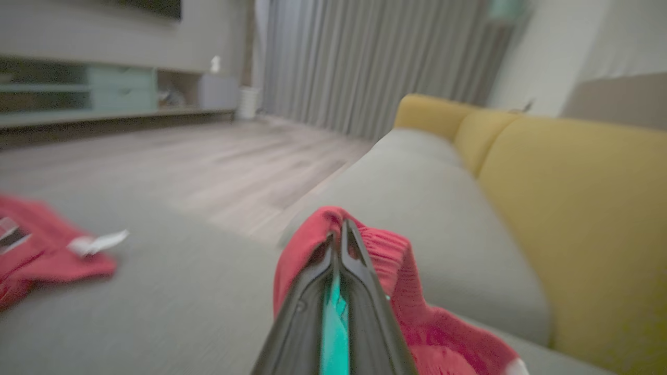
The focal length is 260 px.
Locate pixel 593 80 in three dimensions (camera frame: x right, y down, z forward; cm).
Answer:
(118.7, -58.5, 111.7)

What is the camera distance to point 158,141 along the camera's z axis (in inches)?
73.47

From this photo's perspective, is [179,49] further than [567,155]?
Yes

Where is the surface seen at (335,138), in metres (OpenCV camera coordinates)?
(0.019, -0.861, 3.145)

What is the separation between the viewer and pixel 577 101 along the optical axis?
47.23 inches

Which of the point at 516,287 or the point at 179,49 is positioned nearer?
the point at 516,287

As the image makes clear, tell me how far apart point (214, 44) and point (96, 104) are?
1.54 meters

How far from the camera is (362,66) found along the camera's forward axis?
319.0 centimetres

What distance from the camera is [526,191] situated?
30.53 inches

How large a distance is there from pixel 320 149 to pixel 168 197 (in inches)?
60.34

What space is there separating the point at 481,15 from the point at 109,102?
11.478ft

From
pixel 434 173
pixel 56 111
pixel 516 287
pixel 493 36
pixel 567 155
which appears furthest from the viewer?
pixel 493 36

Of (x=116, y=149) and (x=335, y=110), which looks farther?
(x=335, y=110)

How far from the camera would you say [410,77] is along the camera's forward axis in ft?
10.12

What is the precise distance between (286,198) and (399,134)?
111.1 cm

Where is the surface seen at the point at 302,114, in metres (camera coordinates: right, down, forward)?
(-0.451, -1.334, 3.652)

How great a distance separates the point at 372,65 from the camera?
10.358ft

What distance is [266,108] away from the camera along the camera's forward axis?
148.30 inches

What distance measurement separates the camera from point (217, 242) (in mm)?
382

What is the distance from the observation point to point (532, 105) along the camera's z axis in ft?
5.50

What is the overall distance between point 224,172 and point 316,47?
99.32 inches

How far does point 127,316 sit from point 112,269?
7.1 cm

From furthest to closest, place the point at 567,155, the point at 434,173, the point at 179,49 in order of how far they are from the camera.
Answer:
the point at 179,49
the point at 434,173
the point at 567,155
